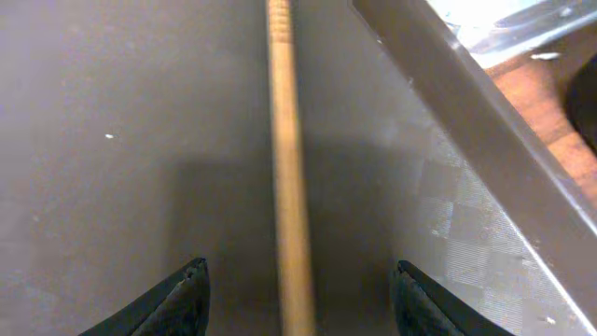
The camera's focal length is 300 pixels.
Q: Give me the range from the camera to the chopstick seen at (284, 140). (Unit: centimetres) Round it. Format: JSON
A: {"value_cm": 11}
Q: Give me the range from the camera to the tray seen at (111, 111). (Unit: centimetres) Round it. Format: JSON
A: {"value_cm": 12}
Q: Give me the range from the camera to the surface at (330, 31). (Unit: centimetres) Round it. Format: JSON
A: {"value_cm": 12}
